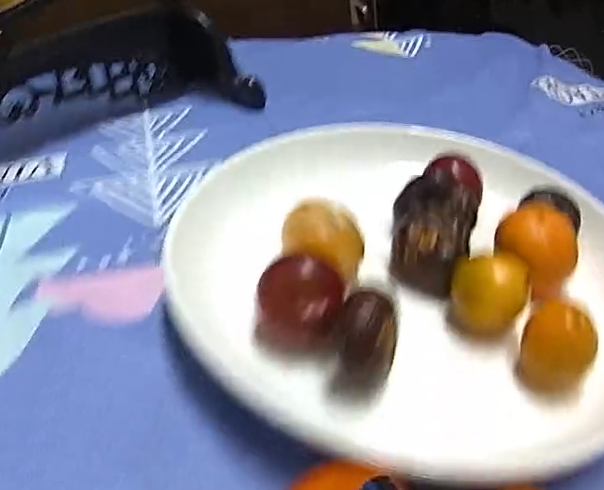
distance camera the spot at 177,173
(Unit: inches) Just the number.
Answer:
15.6
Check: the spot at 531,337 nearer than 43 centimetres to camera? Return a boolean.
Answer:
True
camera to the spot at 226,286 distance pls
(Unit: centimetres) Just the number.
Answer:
26.9
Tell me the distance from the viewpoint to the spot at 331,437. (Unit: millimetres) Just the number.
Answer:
179
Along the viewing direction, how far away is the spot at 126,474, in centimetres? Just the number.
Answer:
20.0
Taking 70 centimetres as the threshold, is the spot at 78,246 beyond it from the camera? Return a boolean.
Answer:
False
